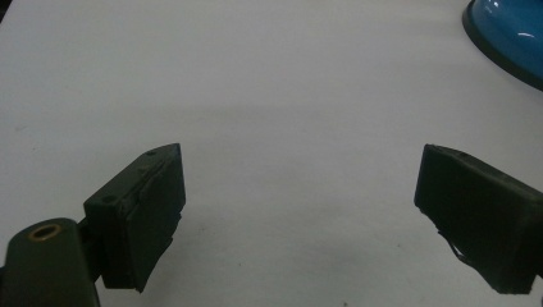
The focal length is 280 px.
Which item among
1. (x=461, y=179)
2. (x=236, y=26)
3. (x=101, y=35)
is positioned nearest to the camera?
(x=461, y=179)

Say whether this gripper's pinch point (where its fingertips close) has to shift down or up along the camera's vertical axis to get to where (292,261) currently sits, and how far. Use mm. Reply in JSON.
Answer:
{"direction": "down", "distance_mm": 43}

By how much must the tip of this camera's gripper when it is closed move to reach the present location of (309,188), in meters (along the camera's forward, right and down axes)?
(0.026, 0.009, 0.015)

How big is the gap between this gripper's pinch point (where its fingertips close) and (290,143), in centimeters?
4.0

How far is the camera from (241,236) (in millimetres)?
120

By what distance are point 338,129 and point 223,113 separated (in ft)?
0.22

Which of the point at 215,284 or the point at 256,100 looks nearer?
the point at 215,284

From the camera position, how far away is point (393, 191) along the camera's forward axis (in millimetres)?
144

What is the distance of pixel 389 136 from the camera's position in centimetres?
16.4

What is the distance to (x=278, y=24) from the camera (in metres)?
0.21

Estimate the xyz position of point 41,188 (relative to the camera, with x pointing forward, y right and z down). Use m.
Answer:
(0.118, -0.098, 0.015)

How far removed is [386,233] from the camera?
0.13 meters

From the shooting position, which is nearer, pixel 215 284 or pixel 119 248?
pixel 119 248

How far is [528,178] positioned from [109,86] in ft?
0.81

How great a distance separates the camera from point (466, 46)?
231 mm

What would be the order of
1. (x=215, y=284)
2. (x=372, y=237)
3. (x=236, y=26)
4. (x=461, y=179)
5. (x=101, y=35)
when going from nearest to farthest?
(x=461, y=179), (x=215, y=284), (x=372, y=237), (x=101, y=35), (x=236, y=26)

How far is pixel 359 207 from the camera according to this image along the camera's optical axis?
13.6 cm

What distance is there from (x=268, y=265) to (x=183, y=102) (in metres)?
0.10

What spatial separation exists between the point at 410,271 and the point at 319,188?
5.4 centimetres

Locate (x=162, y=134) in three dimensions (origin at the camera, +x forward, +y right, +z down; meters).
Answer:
(0.142, -0.056, -0.010)

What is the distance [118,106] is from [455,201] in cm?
15.7

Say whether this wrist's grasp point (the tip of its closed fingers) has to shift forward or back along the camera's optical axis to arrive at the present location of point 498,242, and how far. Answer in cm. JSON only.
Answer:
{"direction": "back", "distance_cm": 4.2}

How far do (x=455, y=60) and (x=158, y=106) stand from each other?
222 millimetres

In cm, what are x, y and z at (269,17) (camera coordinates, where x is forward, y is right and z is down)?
(21.3, -0.2, -10.5)

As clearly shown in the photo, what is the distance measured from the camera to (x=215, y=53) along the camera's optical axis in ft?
0.60

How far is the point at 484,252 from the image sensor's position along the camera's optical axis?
2.90 inches

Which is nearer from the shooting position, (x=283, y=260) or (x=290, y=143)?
(x=283, y=260)
